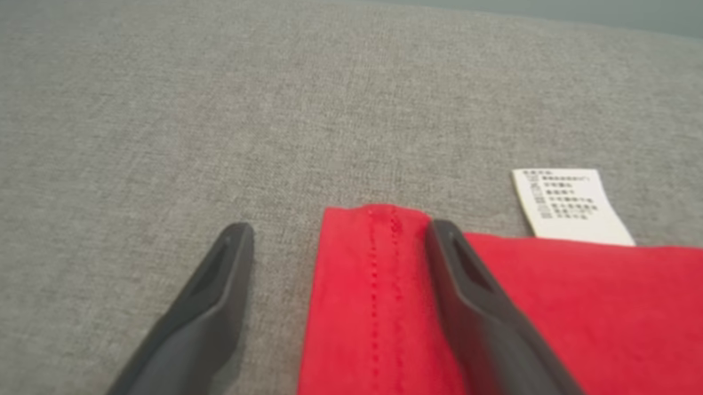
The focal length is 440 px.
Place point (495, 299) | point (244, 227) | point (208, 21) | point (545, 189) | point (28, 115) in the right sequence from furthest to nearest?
point (208, 21) → point (28, 115) → point (545, 189) → point (244, 227) → point (495, 299)

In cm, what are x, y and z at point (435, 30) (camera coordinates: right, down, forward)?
(3.9, -7.9, 20.6)

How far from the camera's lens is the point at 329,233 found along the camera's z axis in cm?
11.4

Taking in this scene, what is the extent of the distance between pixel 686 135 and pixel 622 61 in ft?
0.182

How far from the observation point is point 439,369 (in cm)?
8.8

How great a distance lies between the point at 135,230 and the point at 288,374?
59mm

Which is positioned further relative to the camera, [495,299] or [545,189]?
[545,189]

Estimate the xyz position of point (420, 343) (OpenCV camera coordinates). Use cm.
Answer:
(1.5, 3.1, 9.2)

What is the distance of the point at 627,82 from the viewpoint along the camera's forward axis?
179 millimetres

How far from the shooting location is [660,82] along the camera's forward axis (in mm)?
181

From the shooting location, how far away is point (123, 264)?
0.111 meters

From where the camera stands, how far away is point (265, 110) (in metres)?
0.156

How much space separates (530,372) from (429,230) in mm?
44

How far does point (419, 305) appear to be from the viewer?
0.098 metres

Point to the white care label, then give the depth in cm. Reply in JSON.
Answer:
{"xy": [571, 206], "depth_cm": 12.6}

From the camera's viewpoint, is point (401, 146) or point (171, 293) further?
point (401, 146)

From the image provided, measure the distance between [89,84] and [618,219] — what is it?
19.0cm

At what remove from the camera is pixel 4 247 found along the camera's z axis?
0.114 metres
